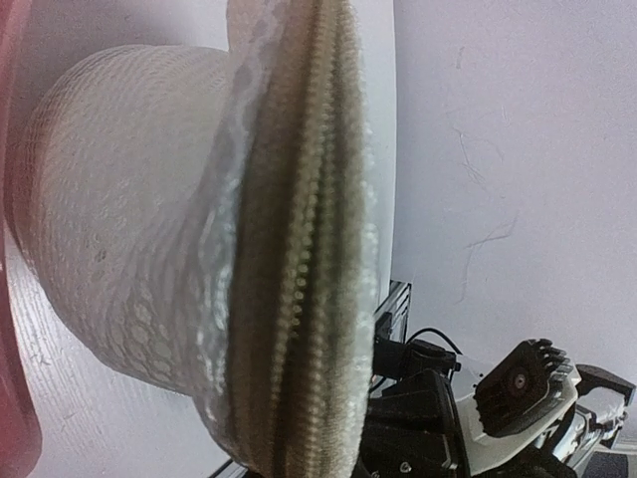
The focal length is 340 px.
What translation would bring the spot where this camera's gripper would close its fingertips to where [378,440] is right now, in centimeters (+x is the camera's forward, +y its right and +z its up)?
(5.4, 3.6, -5.2)

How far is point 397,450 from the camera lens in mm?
146

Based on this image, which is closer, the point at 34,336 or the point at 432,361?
the point at 34,336

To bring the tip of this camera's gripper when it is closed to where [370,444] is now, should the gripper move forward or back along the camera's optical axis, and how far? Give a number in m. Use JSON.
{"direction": "forward", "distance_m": 0.055}

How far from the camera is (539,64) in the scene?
43.7 cm

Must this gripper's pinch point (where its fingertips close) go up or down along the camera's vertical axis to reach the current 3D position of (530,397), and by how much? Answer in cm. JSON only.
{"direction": "down", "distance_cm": 2.4}

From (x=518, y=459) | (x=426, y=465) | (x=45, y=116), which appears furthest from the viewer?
(x=518, y=459)

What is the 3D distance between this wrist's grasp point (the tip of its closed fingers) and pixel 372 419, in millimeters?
86

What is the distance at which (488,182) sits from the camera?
54.0 cm

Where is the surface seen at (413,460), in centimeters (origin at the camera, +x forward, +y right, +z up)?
(14.4, 5.4, -11.8)

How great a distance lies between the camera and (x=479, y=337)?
2.026 feet

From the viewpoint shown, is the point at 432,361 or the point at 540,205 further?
the point at 540,205

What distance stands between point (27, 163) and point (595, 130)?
0.693 metres

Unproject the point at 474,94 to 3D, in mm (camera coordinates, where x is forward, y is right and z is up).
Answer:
(510, 285, 242)

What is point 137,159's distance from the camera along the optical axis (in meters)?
0.087

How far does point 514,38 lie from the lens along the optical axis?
1.462 ft

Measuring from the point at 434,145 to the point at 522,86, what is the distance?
0.197 meters

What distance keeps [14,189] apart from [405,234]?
614 millimetres

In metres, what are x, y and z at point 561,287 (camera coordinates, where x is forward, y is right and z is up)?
(0.510, 0.471, -0.100)

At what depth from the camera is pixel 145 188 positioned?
83 mm

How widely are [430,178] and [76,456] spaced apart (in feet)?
2.033

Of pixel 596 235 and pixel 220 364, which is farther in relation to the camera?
pixel 596 235

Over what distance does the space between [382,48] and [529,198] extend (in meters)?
0.356

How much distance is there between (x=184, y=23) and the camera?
183mm

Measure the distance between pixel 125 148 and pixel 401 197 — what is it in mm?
580

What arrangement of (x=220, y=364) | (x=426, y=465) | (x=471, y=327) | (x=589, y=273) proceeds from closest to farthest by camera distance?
1. (x=220, y=364)
2. (x=426, y=465)
3. (x=589, y=273)
4. (x=471, y=327)

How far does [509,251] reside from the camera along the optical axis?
54.9cm
